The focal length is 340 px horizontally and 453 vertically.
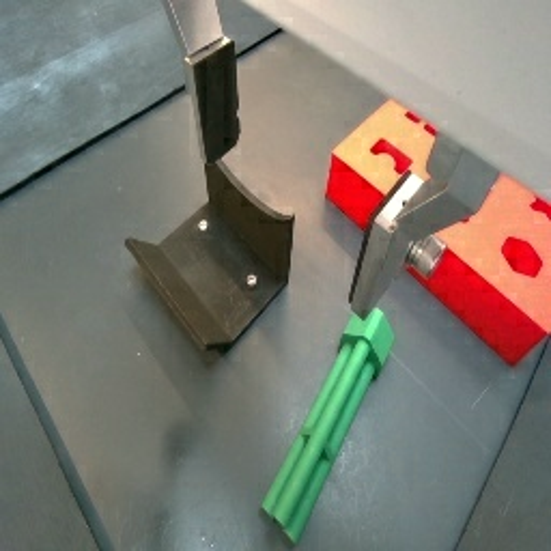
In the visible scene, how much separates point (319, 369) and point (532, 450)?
0.166 metres

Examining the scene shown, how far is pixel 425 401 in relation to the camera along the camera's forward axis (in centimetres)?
29.1

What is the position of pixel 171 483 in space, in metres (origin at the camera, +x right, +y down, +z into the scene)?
(-0.076, 0.120, 0.258)

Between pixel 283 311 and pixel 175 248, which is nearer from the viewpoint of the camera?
pixel 283 311

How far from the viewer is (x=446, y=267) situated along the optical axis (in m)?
0.314

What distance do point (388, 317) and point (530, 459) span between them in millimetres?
133

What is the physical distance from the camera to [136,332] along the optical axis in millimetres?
314

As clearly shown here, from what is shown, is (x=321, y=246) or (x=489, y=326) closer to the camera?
(x=489, y=326)

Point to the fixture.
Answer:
[212,270]

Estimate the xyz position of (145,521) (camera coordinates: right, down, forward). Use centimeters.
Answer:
(-9.2, 13.7, 24.6)

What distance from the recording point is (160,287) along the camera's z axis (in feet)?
0.965

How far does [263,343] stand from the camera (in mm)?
312

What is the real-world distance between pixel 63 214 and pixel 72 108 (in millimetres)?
112

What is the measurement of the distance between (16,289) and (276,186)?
11.29 inches

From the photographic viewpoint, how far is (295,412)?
0.285m

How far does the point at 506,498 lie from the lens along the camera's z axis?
240 millimetres

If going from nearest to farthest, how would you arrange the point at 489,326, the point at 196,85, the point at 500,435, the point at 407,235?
the point at 407,235, the point at 196,85, the point at 500,435, the point at 489,326

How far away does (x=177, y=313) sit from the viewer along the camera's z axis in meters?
0.284
